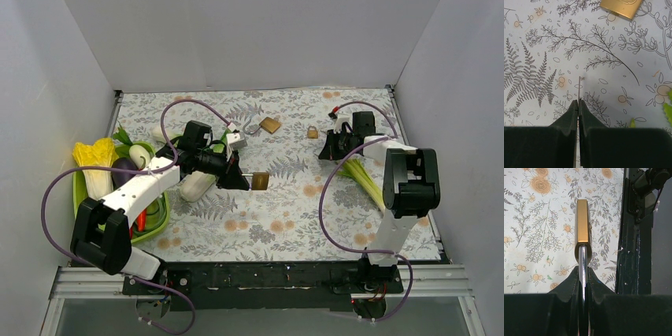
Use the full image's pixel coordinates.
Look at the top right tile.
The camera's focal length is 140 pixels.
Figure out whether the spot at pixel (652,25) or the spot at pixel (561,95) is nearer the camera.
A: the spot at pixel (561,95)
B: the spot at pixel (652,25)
B
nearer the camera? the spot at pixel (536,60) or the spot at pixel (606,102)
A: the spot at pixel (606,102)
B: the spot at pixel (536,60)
A
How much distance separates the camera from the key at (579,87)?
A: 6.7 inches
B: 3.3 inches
A
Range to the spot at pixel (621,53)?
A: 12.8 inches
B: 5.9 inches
B
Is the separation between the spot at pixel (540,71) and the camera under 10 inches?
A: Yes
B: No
A
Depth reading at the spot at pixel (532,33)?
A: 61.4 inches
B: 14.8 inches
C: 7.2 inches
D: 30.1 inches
C
